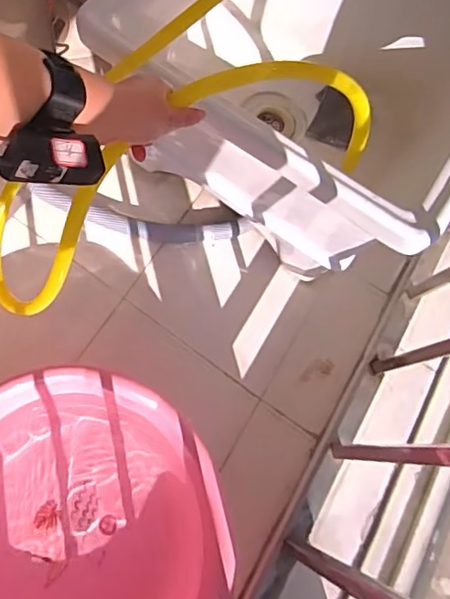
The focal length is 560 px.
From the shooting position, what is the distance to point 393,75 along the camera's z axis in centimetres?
90.6

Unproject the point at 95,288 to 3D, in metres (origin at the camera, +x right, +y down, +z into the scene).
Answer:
(-0.247, -0.028, 1.060)

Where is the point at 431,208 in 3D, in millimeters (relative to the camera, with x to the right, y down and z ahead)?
(236, -114, 675)

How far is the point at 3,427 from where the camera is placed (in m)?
0.939

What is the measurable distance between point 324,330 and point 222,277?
0.206 meters

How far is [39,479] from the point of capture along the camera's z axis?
37.65 inches

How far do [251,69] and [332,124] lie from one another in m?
0.496

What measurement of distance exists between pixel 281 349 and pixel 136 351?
26.2 cm

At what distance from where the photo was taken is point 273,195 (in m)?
0.908

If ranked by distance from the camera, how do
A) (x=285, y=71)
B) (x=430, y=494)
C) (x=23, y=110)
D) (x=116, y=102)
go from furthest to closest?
(x=430, y=494)
(x=285, y=71)
(x=116, y=102)
(x=23, y=110)

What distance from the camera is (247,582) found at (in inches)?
38.12

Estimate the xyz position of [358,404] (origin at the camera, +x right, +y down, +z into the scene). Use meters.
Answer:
(0.179, 0.130, 0.875)

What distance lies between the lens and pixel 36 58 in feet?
1.103

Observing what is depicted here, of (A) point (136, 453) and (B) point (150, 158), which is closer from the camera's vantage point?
(A) point (136, 453)

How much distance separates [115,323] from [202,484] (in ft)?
1.074

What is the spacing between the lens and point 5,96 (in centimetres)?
32.1

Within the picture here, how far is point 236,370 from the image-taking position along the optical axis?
106.8 centimetres

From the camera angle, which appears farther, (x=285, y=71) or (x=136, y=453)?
(x=136, y=453)

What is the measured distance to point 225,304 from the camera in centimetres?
109.2

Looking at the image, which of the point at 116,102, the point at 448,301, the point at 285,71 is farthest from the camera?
the point at 448,301

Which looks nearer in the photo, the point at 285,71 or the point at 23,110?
the point at 23,110

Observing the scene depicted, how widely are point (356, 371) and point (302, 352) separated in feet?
0.313

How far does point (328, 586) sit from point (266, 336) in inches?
14.52
